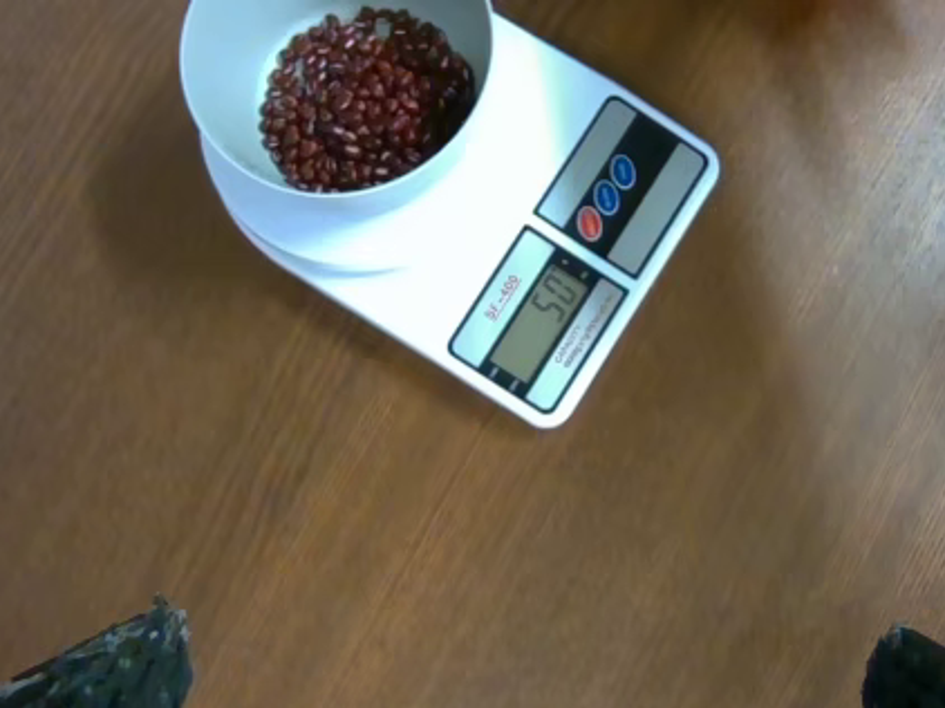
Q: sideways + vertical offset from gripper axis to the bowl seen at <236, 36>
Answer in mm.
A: left: 124 millimetres, then up: 77 millimetres
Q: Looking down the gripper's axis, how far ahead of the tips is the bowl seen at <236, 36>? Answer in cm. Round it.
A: about 26 centimetres
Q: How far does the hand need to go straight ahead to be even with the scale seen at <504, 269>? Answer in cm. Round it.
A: about 25 centimetres
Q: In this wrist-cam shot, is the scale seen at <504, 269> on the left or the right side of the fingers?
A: left
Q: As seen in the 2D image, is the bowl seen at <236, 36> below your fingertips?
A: no
